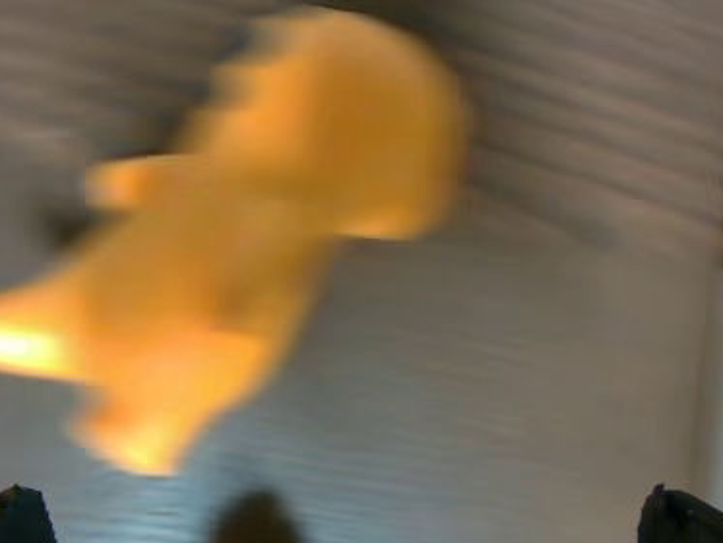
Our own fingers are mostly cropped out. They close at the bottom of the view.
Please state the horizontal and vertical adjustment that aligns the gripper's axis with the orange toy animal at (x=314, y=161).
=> 0.5 centimetres left, 3.4 centimetres up.
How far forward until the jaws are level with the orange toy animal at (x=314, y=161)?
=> Roughly 8.6 centimetres.
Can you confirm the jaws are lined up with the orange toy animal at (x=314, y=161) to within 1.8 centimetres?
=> No.
